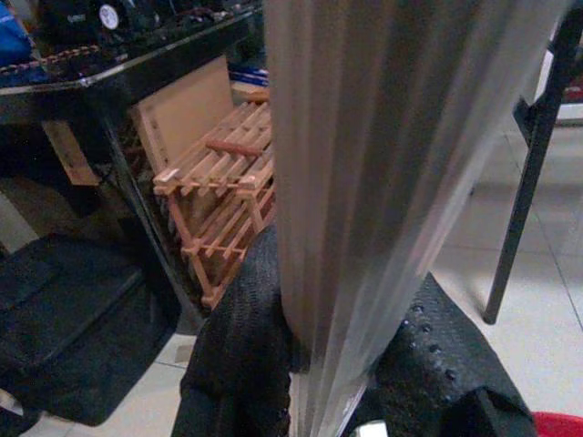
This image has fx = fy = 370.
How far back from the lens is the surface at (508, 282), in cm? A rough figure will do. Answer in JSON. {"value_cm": 99}
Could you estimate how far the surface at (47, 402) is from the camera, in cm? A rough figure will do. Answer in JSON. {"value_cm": 86}
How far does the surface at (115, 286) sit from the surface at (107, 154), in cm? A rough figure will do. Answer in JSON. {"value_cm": 34}
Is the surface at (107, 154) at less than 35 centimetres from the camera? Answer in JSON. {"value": false}
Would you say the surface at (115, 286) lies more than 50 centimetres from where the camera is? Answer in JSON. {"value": true}
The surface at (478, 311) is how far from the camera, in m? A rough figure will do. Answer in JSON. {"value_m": 0.93}
